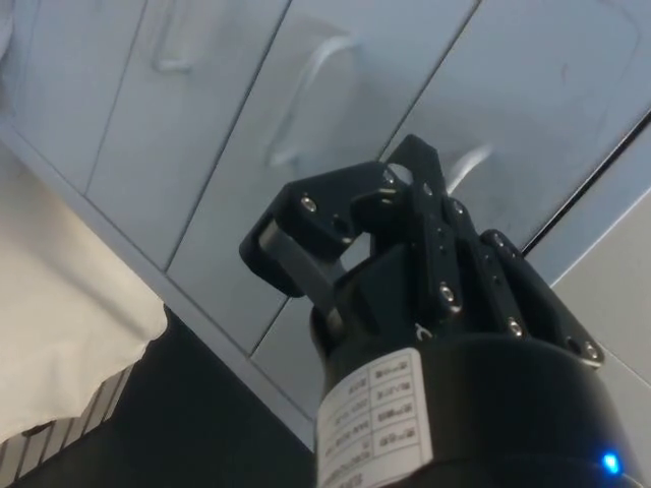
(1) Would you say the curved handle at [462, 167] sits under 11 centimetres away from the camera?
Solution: no
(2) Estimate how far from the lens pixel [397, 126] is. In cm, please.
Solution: Approximately 27.7 centimetres.
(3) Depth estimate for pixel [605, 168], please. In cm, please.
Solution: I'd estimate 23.3 centimetres.
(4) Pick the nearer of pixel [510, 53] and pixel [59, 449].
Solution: Pixel [510, 53] is closest.
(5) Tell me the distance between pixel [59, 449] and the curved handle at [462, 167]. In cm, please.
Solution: roughly 95.4 centimetres
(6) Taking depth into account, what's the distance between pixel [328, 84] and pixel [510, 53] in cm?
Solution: ~8.4 centimetres
